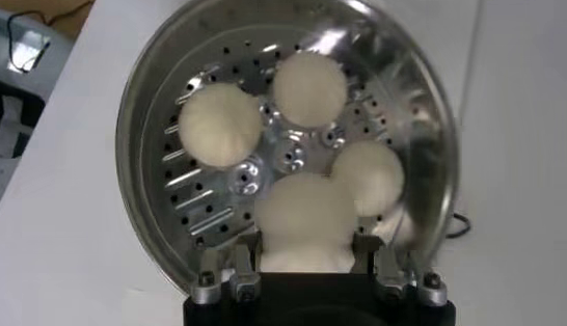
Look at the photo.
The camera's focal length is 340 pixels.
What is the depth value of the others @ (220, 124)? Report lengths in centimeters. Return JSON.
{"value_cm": 28.9}
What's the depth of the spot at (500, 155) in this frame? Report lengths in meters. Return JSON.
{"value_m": 0.547}
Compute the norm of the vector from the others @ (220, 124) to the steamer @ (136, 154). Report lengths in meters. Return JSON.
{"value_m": 0.074}
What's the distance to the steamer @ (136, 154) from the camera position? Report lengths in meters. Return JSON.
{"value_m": 0.285}
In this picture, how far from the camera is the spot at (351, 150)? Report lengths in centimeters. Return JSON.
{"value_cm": 33.8}
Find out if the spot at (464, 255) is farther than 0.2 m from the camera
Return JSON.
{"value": true}
